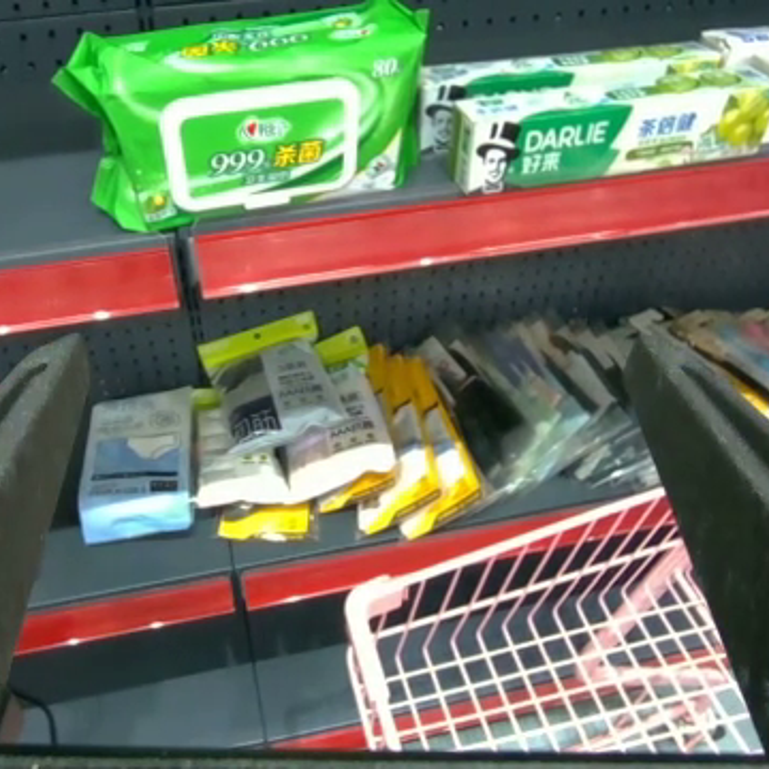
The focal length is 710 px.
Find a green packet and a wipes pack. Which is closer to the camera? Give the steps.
Green packet: pixel (250, 107), depth: about 40.0 cm
Wipes pack: pixel (137, 481), depth: about 79.3 cm
Depths: 40.0 < 79.3
Closer: green packet
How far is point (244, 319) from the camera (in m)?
0.91
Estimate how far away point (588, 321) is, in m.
1.03
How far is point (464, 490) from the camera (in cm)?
80.2
